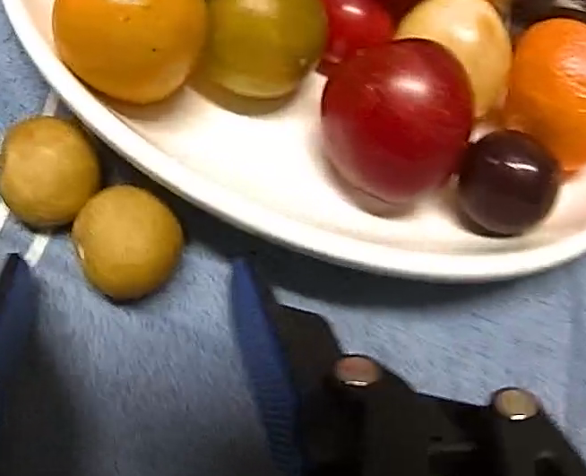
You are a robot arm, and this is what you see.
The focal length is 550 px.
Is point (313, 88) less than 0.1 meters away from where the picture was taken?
no

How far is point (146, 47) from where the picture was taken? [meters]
0.112

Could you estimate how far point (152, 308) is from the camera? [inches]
5.0

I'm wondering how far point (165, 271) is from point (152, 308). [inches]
0.6

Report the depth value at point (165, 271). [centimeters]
11.9

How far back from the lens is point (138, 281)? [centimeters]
11.6

